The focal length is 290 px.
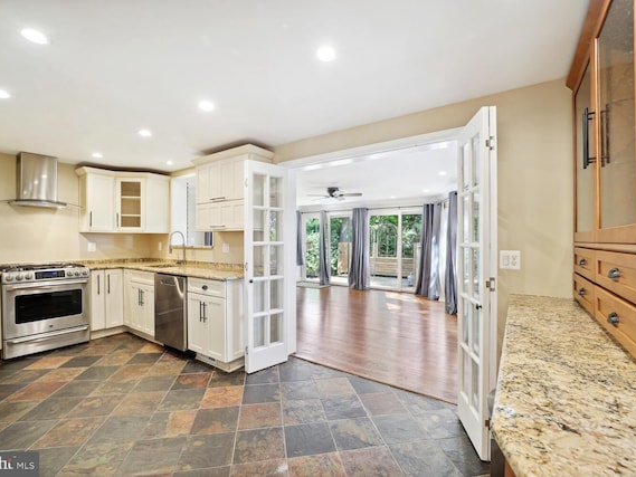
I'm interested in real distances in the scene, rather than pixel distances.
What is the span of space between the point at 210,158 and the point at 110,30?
6.47 ft

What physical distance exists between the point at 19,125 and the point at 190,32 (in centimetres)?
243

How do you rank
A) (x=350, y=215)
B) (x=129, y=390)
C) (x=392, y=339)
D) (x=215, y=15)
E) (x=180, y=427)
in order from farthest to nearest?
(x=350, y=215), (x=392, y=339), (x=129, y=390), (x=180, y=427), (x=215, y=15)

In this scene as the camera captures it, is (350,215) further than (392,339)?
Yes

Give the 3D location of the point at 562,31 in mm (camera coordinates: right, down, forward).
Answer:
(1205, -1017, 1434)

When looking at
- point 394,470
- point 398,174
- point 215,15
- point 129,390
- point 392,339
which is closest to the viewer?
point 215,15

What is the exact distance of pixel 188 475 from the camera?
1605 mm

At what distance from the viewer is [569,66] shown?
170cm

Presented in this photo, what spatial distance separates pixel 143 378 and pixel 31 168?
297 cm

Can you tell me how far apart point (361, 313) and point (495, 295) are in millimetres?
3718

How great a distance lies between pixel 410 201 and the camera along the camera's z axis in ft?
23.6

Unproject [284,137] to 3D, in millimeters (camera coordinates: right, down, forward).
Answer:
(-345, -1034, 3016)

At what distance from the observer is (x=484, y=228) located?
1.68 metres

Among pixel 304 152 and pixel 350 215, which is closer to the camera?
pixel 304 152

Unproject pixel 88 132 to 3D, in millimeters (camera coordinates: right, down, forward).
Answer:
(-2235, -1034, 2869)

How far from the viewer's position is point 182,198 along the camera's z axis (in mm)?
4575

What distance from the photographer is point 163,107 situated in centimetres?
233

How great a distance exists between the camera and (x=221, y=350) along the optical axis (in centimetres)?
284

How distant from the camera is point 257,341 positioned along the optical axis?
2.97m

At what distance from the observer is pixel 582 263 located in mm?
1464

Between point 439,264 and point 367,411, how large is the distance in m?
4.97

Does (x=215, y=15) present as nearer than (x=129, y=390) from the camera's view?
Yes

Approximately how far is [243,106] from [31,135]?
239cm
